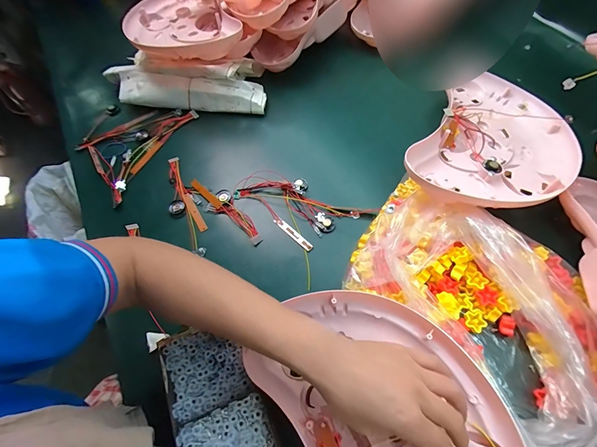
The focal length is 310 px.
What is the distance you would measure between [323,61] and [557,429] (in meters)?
0.686

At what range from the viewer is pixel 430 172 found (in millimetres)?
466

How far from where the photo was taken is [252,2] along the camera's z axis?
636 mm

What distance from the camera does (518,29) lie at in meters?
0.720

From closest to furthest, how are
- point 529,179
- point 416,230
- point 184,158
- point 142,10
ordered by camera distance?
point 416,230
point 529,179
point 184,158
point 142,10

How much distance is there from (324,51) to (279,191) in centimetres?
35.1

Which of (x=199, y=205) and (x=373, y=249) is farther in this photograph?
(x=199, y=205)

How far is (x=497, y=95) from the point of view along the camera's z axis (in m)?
0.588

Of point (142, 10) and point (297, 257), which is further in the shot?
point (142, 10)

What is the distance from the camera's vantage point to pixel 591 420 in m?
0.296

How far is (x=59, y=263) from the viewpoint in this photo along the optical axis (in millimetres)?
247

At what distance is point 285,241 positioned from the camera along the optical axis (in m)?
0.493

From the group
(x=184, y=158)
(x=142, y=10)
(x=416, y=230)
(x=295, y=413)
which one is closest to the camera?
(x=295, y=413)

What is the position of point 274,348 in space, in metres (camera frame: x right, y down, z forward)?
(-0.022, 0.114, 0.287)

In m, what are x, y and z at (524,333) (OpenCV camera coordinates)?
(0.284, 0.138, 0.396)

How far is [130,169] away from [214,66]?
256 millimetres

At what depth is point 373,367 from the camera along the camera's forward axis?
281mm

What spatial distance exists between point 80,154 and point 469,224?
2.371ft

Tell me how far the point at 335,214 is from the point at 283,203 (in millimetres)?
88

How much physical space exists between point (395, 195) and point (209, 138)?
364mm

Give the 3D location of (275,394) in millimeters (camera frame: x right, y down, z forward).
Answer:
(-26, 189, 347)

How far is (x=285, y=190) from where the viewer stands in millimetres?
536

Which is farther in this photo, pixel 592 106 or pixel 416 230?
pixel 592 106
